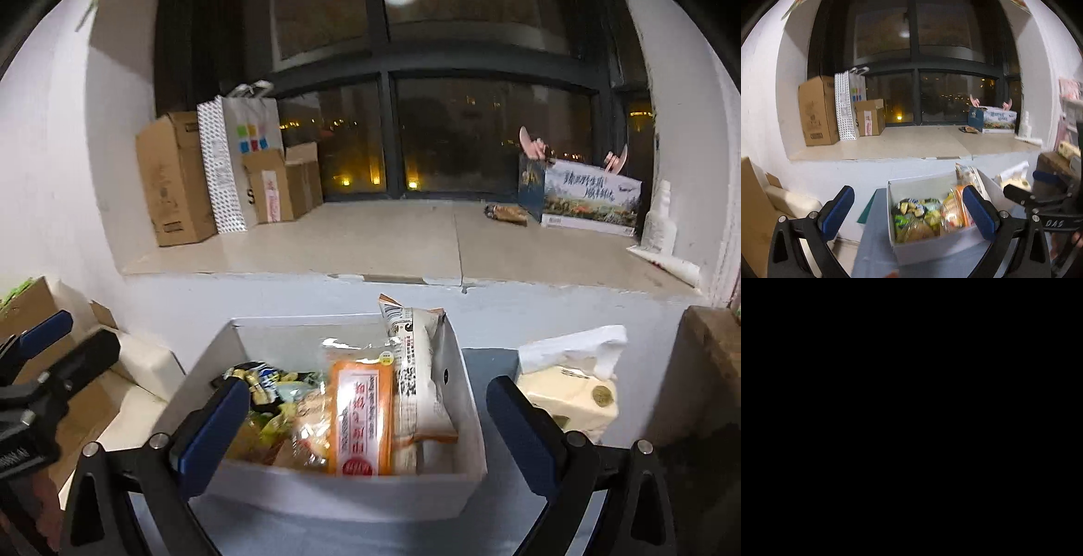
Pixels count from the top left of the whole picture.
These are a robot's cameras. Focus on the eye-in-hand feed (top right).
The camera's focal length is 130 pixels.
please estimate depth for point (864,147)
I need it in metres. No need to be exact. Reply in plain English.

The camera is separated from point (864,147) by 0.59 m.

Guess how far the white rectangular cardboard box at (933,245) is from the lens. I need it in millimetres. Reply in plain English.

The distance between the lens and the white rectangular cardboard box at (933,245) is 187 mm.

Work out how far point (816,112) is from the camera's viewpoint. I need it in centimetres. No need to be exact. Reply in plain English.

The distance between the lens and point (816,112) is 58 cm.

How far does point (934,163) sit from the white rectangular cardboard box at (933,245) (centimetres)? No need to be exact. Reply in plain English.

In the real scene, the white rectangular cardboard box at (933,245) and point (934,163) are separated by 31 cm, point to point.

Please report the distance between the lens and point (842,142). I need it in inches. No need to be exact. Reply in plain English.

From the lens, point (842,142) is about 27 in away.

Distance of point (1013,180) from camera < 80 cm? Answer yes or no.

Yes.

